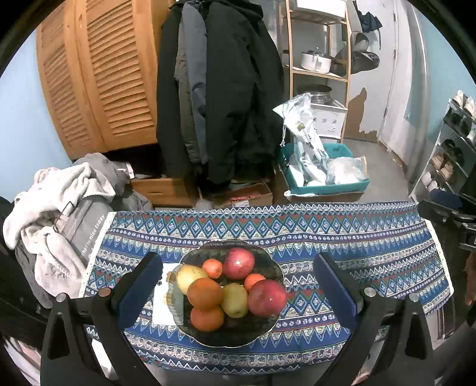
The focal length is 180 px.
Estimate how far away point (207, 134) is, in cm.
56.3
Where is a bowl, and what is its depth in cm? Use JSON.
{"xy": [240, 331], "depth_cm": 28.6}
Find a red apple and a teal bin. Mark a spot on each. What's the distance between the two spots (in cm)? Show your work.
Red apple: at (238, 264), depth ≈ 34.8 cm
Teal bin: at (336, 150), depth ≈ 76.7 cm
Offset in the image plane ≈ 60.3 cm
Depth offset = 76.7 − 34.8 = 41.9 cm
Straight-line distance = √(offset in the image plane² + depth offset²) = √(60.3² + 41.9²) = 73.4 cm
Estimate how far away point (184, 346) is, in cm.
26.5
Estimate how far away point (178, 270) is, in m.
0.343
